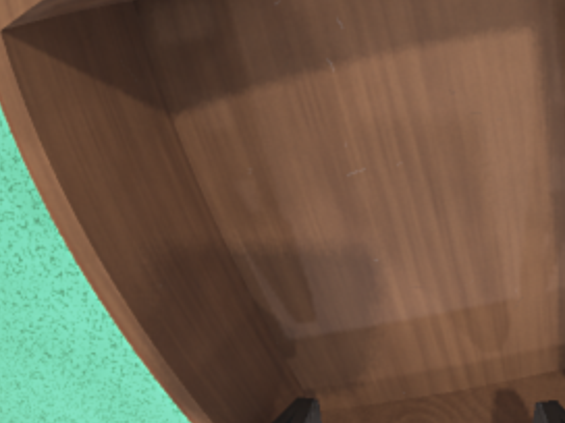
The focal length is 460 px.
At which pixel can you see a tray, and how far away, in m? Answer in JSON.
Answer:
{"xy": [406, 135], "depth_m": 0.106}

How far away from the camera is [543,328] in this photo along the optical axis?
0.12 metres

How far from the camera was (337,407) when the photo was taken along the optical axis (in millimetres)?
158

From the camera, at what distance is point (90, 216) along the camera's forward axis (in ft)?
0.27

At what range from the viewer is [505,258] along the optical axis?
11.5cm

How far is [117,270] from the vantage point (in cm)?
8.7

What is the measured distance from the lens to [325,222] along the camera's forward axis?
4.80 inches

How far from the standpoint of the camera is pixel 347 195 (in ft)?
0.38

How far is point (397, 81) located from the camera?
10.0 centimetres

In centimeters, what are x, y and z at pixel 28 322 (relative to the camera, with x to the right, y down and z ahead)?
(-11.4, 4.3, 17.9)

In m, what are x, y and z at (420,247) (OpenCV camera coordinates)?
(0.037, 0.010, 0.119)

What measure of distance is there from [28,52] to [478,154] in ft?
0.33
